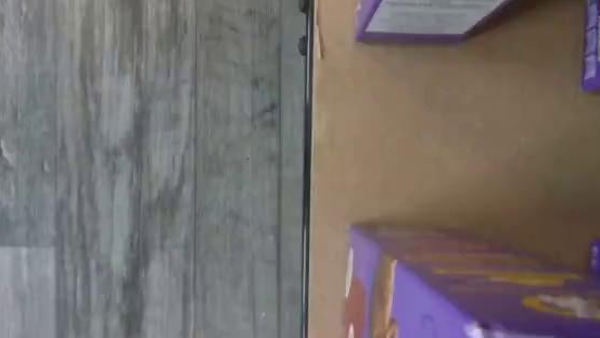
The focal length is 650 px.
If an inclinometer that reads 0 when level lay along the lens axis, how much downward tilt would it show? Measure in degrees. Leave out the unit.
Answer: 90
